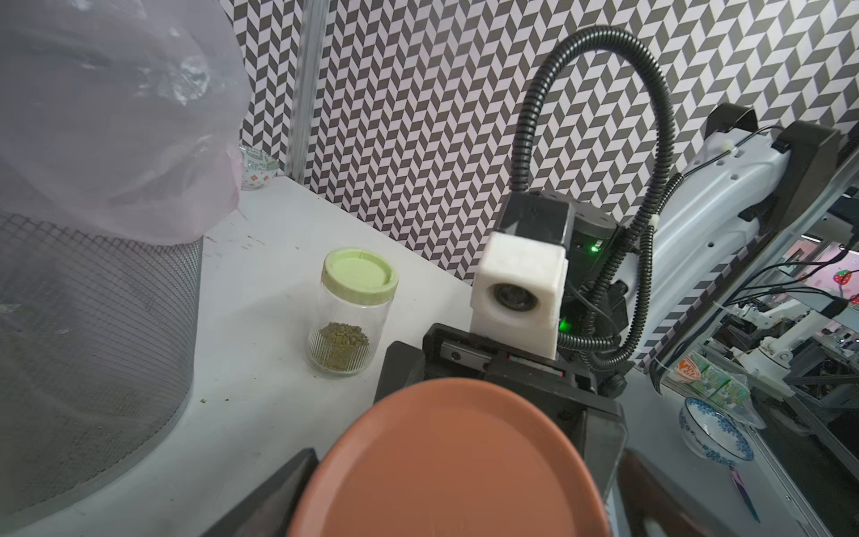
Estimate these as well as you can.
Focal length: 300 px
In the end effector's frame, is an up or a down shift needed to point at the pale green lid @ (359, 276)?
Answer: Down
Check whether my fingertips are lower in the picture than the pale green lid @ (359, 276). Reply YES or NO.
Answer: YES
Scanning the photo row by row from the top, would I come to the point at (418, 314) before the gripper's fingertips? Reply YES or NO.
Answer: YES
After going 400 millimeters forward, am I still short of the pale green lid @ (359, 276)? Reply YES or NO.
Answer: NO
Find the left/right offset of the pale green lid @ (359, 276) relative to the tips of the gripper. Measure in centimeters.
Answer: Left by 10.1 centimeters
